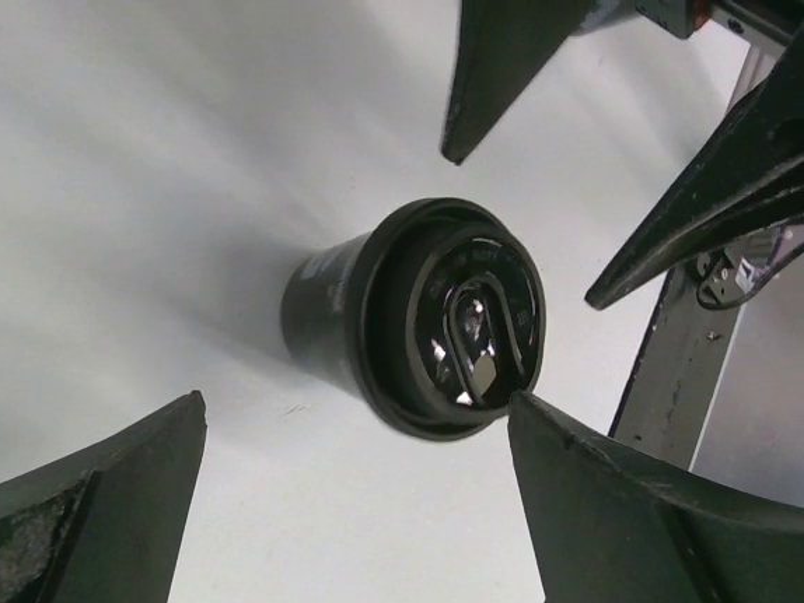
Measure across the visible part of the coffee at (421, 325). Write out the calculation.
Actual span ≈ 8.2 cm
Edges: (370, 233), (480, 430)
Apparent span = √((480 - 370)² + (430 - 233)²) = 226 px
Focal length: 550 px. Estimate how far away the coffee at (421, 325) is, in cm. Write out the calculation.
Depth = focal length · actual span / apparent span = 550 · 8.2 / 226 = 20.0 cm
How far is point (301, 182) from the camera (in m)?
0.273
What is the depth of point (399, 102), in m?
0.299
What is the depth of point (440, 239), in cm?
18.4
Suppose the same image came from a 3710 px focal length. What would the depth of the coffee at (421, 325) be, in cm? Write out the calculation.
Depth = focal length · actual span / apparent span = 3710 · 8.2 / 226 = 134.6 cm
